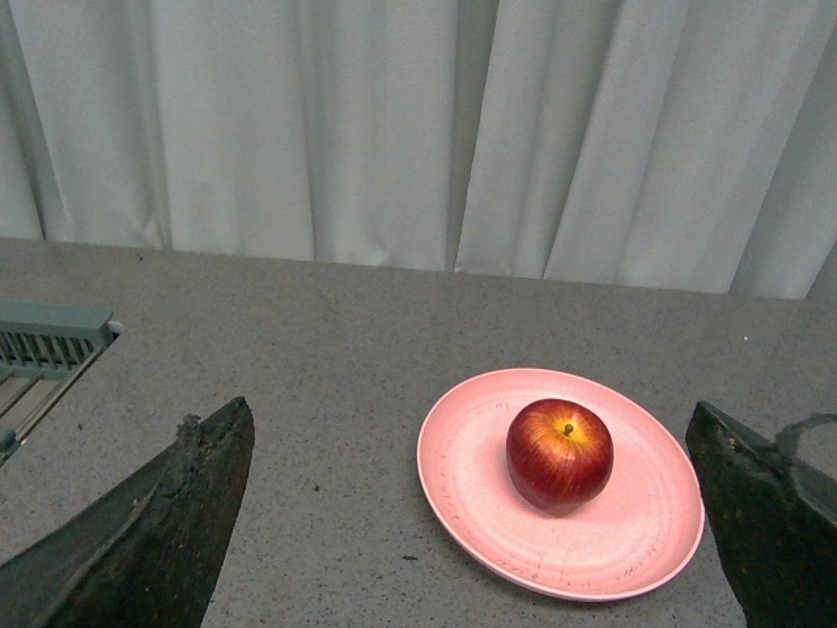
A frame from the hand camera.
Which side of the fingers is the plate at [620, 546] on, and how far over? A rough figure will do. To be in line with the plate, the fingertips should slide 14 cm right.
Find the gripper displacement, left-right and up-down in the camera view, that aligns it with the apple. A rough figure will do. Getting the TCP in line with the apple takes 9 cm right and 20 cm down.
Does the TCP fall short of the apple after 30 cm along its heading? Reply YES or NO. NO
Going 10 cm along the direction the fingers point: short of the plate still? Reply YES or NO. YES
